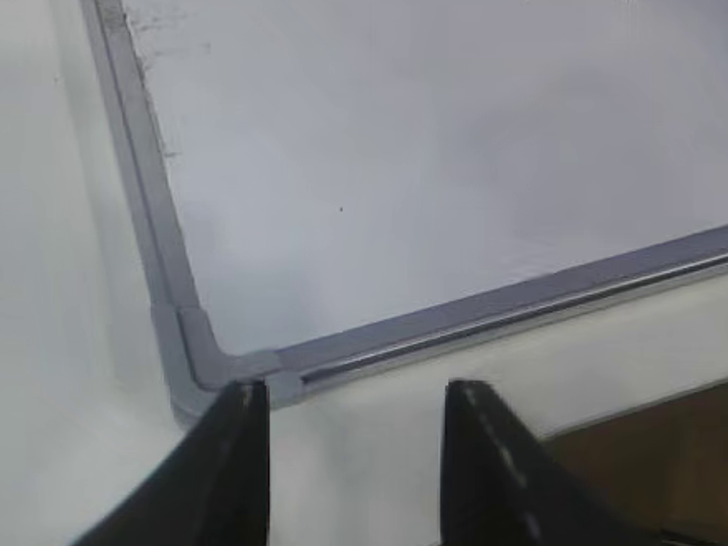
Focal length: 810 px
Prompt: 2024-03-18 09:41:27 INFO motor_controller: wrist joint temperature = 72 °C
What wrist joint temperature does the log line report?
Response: The log line reports a wrist joint temperature of 72 °C.

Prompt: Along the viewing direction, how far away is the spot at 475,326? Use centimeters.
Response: 33.2 cm

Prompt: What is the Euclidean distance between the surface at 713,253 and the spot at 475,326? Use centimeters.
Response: 11.1 cm

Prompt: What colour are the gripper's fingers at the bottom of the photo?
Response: The gripper's fingers are black.

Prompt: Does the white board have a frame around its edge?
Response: Yes, the white board has a frame along its visible edges.

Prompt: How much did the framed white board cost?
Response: Can't tell from the photo.

